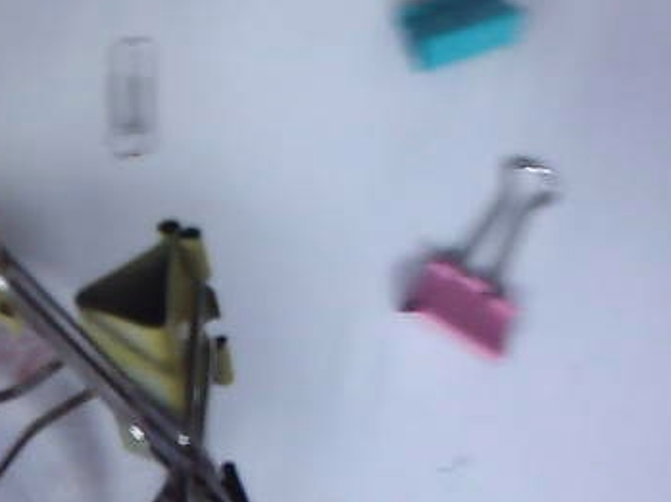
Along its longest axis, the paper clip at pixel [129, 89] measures 1 inch.
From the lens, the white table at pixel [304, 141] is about 8 inches away.
